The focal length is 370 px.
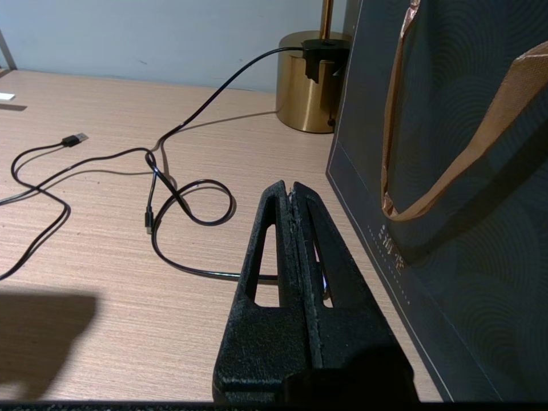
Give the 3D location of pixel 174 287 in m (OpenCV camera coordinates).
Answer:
(-0.090, 0.074, 0.329)

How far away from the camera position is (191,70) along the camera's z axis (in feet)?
1.986

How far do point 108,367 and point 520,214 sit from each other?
0.290 m

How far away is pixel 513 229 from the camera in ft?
0.662

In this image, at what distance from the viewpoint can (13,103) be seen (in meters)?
0.544

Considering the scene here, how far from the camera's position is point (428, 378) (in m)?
0.294

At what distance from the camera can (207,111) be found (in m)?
0.561

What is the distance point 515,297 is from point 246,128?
39.9 centimetres

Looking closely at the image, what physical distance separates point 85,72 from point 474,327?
670 millimetres

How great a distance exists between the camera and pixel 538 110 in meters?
0.178

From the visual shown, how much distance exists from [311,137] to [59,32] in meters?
0.446

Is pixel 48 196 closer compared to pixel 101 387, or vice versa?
pixel 101 387

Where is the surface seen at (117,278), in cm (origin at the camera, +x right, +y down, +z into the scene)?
(-14.3, 6.7, 33.1)

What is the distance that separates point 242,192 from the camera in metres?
0.431

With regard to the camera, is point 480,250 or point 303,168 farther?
point 303,168

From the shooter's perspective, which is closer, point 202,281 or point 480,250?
point 480,250

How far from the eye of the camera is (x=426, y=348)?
11.72 inches

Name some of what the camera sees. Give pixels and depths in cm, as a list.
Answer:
- dark bag [491, 170]: 21.1 cm
